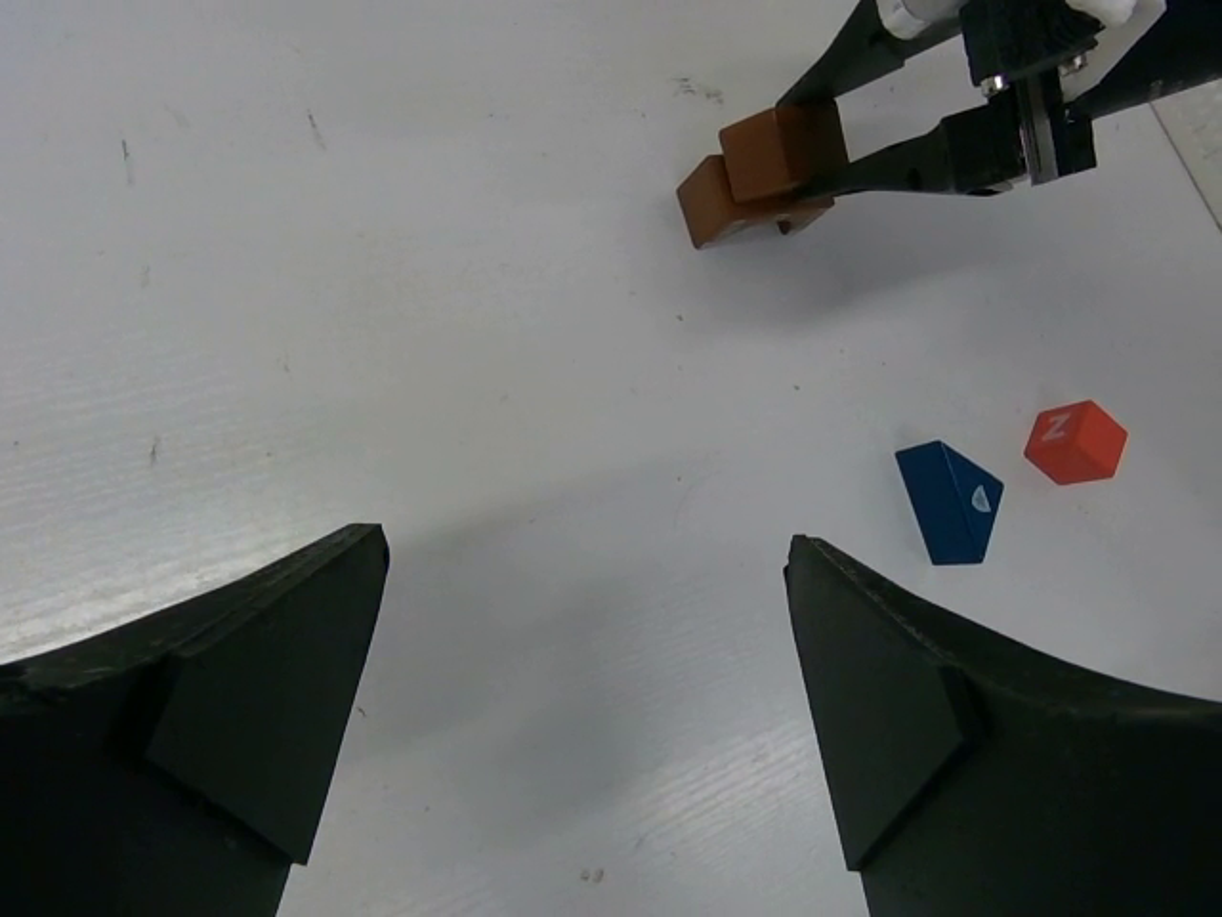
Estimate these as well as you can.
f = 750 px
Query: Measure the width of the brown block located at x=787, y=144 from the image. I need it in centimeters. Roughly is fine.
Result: about 3 cm
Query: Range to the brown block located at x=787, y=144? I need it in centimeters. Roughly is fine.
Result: about 29 cm
